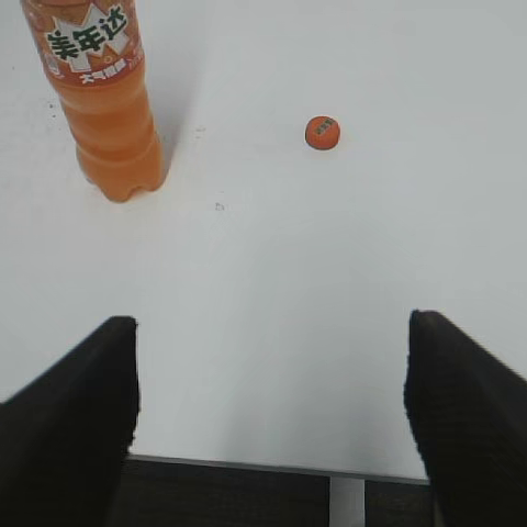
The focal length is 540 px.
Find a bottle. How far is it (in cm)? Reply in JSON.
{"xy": [87, 38], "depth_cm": 29.7}
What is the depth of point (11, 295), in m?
0.37
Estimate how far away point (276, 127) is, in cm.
47.5
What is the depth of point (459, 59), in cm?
54.2
